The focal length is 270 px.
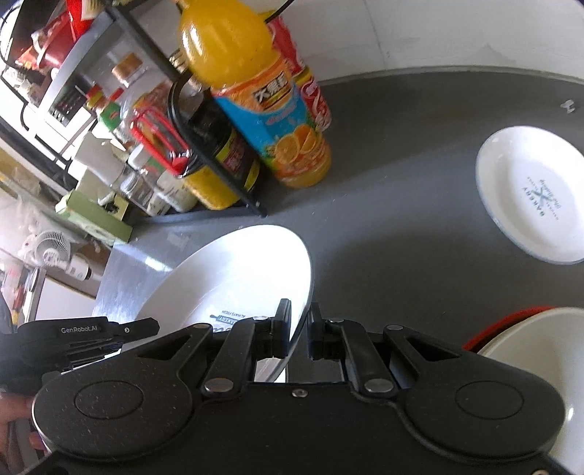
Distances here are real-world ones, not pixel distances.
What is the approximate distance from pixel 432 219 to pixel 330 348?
0.721ft

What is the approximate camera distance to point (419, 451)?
0.116 feet

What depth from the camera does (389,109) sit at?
1.169ft

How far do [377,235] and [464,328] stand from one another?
13.2cm

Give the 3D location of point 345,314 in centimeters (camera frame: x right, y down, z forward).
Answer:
(4.3, 7.0, 25.7)

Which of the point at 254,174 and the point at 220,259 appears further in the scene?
the point at 254,174

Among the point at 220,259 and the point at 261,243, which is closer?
the point at 261,243

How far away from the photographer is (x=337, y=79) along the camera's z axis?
358mm

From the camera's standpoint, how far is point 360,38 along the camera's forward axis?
28.9cm

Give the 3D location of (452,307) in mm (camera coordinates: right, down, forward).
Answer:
(139, 59, 217)

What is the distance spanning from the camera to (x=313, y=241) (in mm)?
309

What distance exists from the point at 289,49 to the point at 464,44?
244 millimetres

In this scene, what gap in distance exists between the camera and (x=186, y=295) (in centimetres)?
22.3

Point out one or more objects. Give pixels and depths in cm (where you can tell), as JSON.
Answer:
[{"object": "orange juice bottle", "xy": [270, 110], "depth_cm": 24.0}, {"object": "red-rimmed white bowl", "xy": [529, 333]}, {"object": "red cola can", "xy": [314, 95], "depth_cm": 33.6}]

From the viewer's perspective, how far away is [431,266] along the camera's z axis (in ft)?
0.795

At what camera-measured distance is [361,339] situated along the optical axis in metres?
0.082

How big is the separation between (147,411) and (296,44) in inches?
16.60

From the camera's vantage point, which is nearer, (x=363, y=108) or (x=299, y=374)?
(x=299, y=374)
